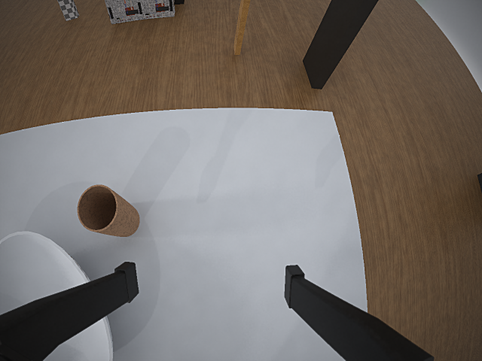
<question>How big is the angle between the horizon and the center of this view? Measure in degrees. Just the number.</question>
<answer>71</answer>
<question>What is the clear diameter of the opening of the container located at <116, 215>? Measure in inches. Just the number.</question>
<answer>1.4</answer>
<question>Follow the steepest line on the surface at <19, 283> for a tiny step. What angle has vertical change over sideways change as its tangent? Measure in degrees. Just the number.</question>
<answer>36</answer>
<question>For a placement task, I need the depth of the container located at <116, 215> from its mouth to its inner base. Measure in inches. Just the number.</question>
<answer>2.6</answer>
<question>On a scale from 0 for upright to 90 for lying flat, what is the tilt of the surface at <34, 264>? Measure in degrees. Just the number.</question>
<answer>52</answer>
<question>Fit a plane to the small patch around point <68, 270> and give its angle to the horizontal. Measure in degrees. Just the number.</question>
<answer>40</answer>
